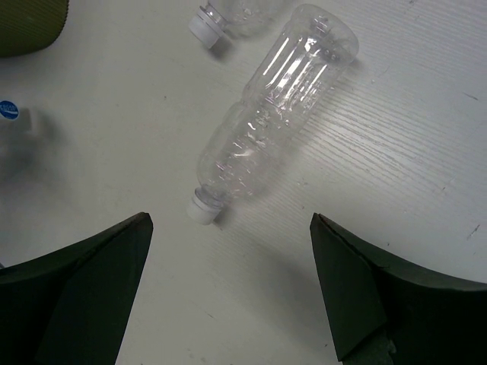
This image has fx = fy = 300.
[INFO] the white-capped bottle seen at (315, 47) width across: 6.2 cm
[INFO] the cap seen at (203, 26) depth from viewpoint: 27.7 cm
[INFO] the white-capped bottle seen at (315, 47) camera range: 25.9 cm
[INFO] the white-capped bottle seen at (315, 47) size along longest axis: 20.9 cm
